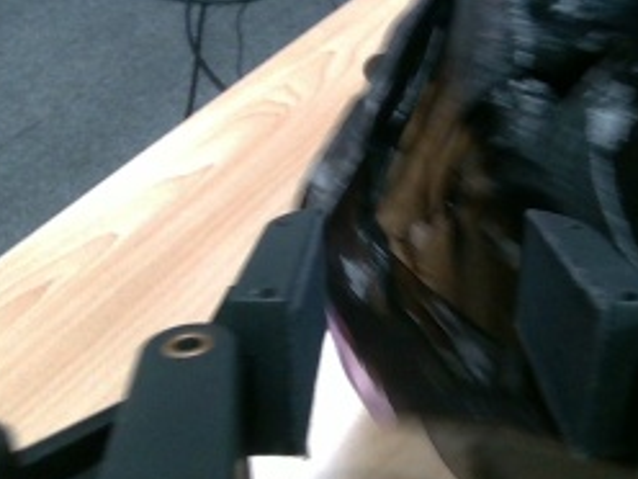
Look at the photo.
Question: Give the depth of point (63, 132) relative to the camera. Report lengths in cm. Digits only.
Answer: 125.8

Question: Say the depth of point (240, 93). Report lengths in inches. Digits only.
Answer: 18.6

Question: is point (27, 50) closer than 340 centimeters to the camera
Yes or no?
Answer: Yes

